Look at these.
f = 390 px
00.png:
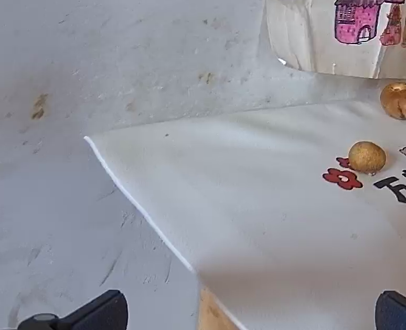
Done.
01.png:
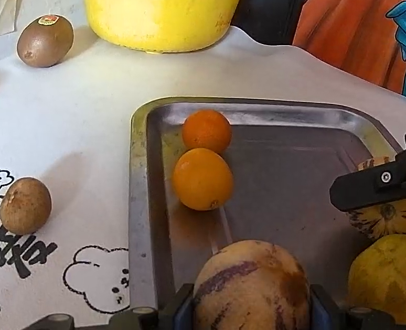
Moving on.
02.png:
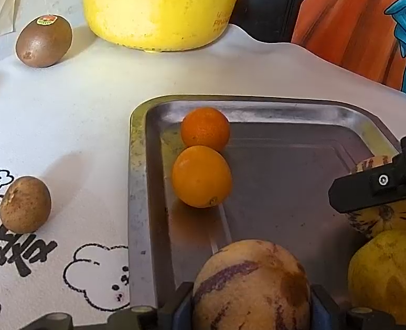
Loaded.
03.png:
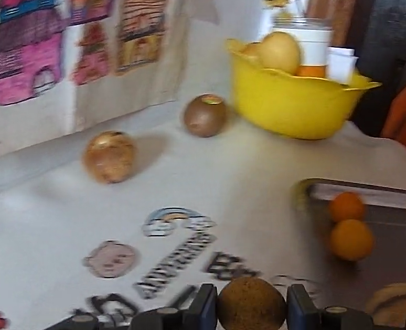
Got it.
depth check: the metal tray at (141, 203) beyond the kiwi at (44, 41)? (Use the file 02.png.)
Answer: No
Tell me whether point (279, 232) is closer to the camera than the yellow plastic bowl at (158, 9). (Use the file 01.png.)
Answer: Yes
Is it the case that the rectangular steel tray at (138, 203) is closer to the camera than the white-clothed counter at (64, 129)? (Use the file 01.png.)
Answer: Yes
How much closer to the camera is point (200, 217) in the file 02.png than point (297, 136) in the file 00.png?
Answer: 12.5 centimeters
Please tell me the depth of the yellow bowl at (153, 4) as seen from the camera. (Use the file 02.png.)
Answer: Around 35.3 centimeters
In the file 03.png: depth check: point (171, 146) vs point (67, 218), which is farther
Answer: Point (171, 146)
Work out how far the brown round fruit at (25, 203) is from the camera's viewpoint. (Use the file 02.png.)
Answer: Around 17.8 centimeters
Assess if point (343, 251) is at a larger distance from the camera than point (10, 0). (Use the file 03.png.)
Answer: Yes
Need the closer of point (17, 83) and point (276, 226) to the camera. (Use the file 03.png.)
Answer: Point (17, 83)
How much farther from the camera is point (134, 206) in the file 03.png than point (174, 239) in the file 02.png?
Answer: 12.6 centimeters
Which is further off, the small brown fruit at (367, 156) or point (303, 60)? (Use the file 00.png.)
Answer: Point (303, 60)
